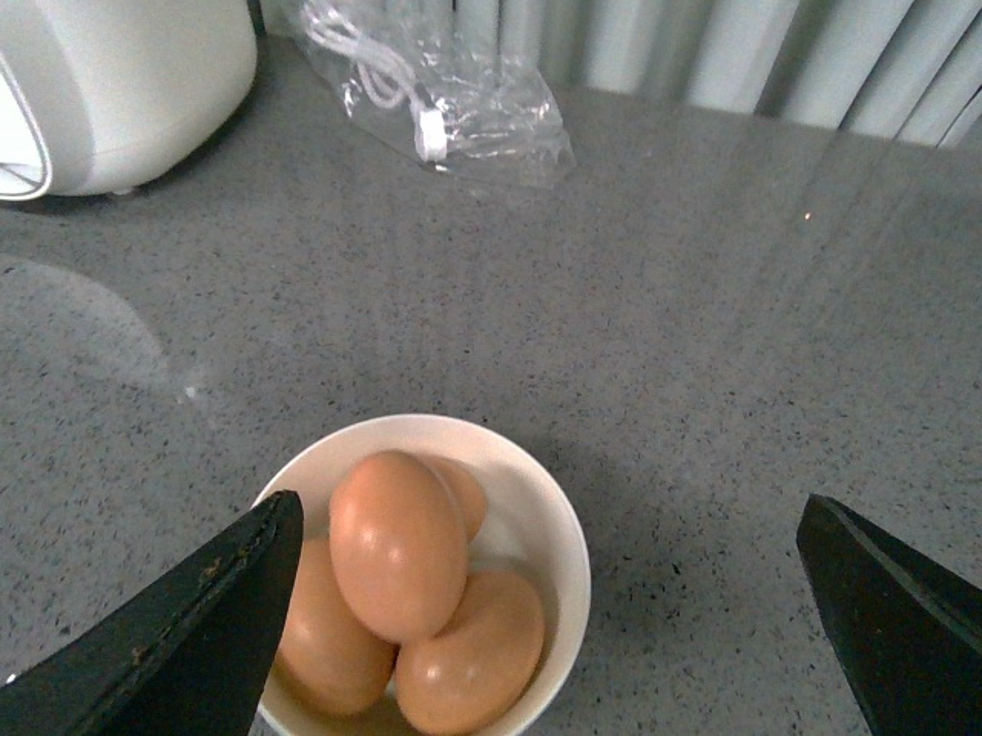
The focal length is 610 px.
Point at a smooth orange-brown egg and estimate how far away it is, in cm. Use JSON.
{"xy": [458, 678], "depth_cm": 18.5}
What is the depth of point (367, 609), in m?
0.18
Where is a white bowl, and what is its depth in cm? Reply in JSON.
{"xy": [530, 535], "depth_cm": 23.6}
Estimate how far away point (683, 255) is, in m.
0.39
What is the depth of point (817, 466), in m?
0.29
